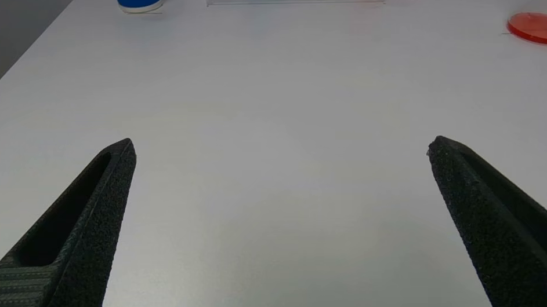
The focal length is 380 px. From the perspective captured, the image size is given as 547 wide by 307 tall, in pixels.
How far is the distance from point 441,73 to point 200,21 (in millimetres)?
290

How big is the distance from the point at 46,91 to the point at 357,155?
31.7 cm

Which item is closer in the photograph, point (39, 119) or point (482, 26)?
point (39, 119)

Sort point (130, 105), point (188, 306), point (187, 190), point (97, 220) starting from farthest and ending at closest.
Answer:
point (130, 105) > point (187, 190) > point (188, 306) > point (97, 220)

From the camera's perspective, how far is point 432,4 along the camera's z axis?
506 millimetres

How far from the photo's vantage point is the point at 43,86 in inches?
14.95

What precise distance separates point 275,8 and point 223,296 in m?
0.389

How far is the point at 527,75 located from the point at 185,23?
38.9 cm

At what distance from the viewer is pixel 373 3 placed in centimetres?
50.5

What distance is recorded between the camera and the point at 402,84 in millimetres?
380

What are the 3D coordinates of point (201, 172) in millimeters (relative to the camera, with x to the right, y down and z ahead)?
(-57, 15, 294)

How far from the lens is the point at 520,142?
32.2 cm

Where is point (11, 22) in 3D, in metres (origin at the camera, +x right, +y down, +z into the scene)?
(-0.518, -0.259, 0.715)

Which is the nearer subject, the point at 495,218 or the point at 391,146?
the point at 495,218

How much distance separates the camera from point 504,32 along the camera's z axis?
17.81 inches

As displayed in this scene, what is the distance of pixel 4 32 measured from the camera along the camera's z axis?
728mm

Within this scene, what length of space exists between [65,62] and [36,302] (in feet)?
1.369

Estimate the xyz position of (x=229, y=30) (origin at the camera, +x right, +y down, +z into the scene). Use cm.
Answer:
(-5.3, -14.9, 45.5)

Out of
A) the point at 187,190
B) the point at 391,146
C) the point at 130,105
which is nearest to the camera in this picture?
the point at 187,190

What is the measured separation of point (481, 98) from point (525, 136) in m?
0.055

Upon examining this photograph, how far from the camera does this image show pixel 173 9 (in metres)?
0.501

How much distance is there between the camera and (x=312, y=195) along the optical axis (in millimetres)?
278
